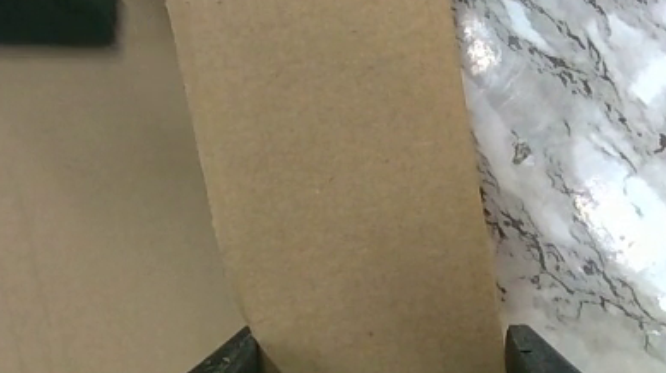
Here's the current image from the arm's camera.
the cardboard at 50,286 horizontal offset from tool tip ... Left: 117 millimeters.
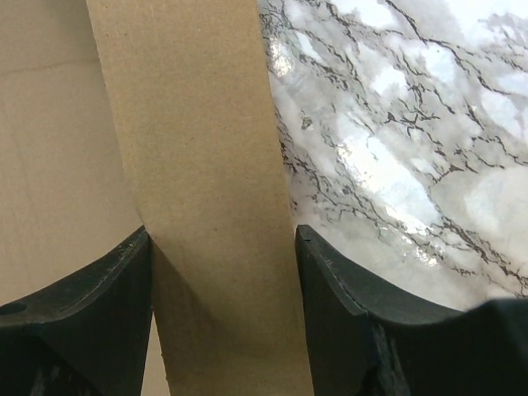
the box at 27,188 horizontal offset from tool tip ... Left: 117 millimeters.
